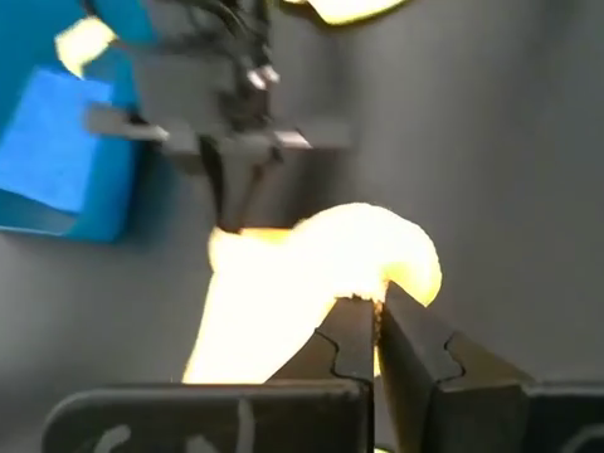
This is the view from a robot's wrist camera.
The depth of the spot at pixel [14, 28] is 484 millimetres.
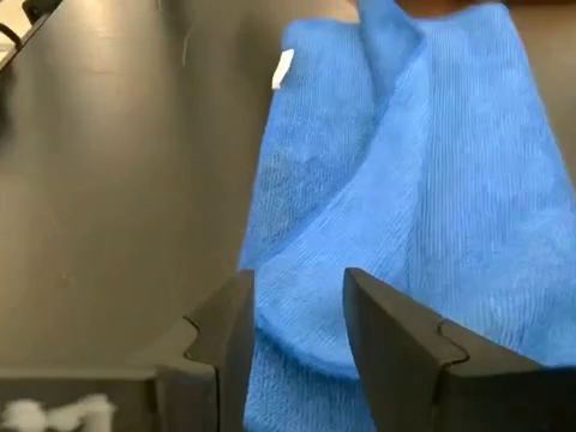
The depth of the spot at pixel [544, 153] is 198 millimetres.
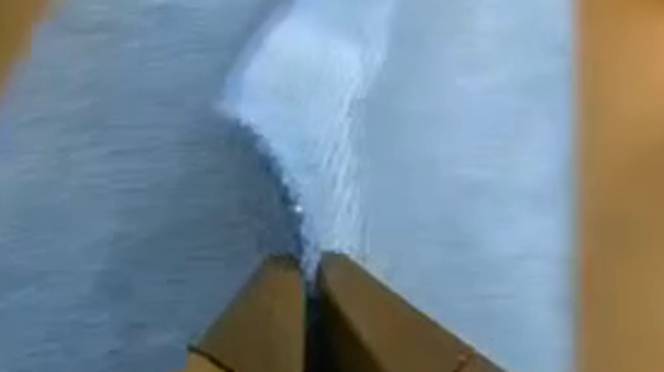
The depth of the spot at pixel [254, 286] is 92 millimetres.
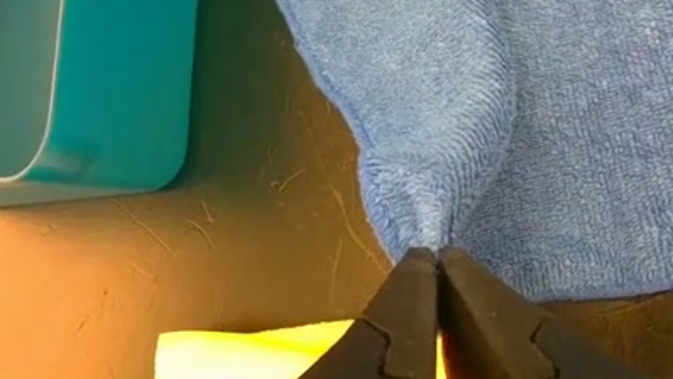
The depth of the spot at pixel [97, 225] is 275 millimetres.
